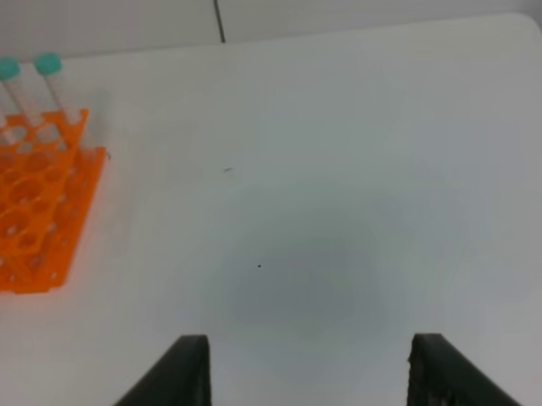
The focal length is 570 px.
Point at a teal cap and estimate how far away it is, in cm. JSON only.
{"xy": [46, 63], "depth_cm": 47.8}
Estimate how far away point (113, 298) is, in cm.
45.6
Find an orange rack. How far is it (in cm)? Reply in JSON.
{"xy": [40, 185], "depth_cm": 47.5}
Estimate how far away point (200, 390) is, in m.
0.109
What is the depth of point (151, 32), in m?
0.674
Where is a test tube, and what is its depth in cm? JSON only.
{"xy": [7, 70], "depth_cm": 47.9}
